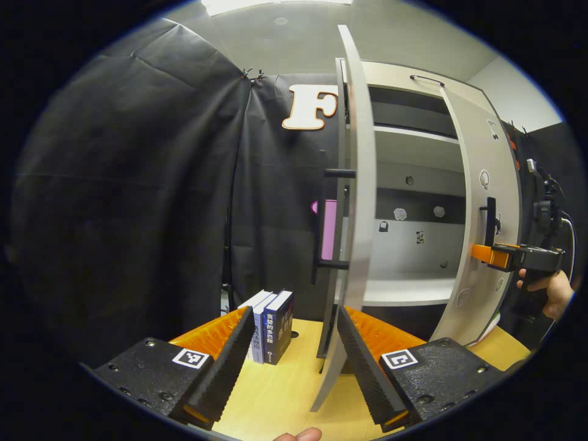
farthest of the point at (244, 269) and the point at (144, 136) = point at (244, 269)
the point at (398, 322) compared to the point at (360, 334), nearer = point at (360, 334)
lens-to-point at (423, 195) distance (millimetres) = 584
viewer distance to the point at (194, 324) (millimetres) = 585
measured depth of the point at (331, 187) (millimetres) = 673
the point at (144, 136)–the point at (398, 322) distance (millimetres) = 1012
